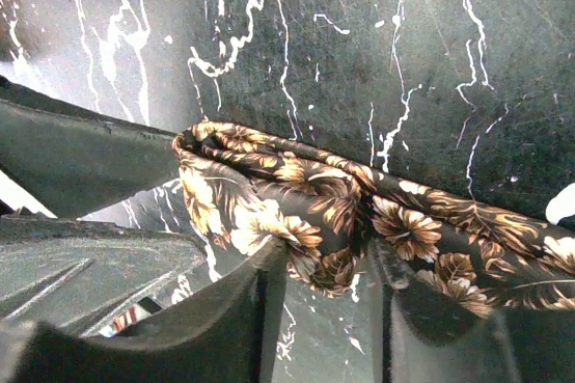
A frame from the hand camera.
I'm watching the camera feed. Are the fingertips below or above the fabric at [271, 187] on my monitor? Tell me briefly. In the photo, the fingertips are below the fabric at [271, 187].
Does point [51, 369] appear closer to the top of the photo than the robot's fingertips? No.
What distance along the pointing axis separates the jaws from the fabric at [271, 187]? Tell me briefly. That'd be 1.1cm.
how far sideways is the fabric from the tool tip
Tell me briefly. Should be 1.6cm to the left.
